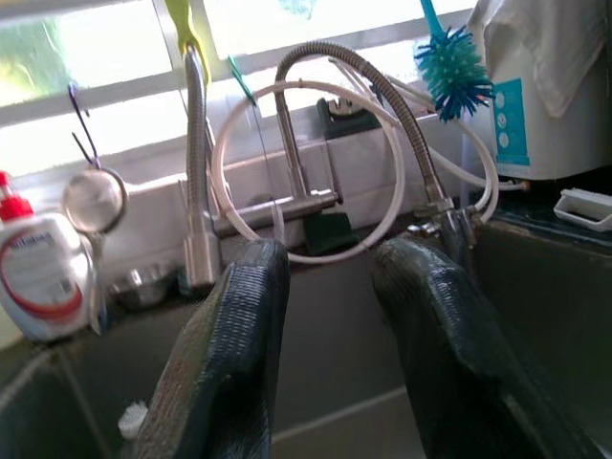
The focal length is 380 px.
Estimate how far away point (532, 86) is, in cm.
41.0
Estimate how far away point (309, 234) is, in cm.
50.5
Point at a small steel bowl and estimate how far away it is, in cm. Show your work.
Pixel: (143, 287)
Endpoints: (111, 295), (172, 281)
Span in pixels = √((172 − 111)² + (295 − 281)²) = 63 px
Real span ≈ 7.0 cm
Depth = focal length × real span / span in pixels = 380 × 7.0 / 63 = 42.2 cm
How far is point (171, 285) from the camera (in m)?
0.459
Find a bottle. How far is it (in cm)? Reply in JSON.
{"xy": [45, 260], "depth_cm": 40.6}
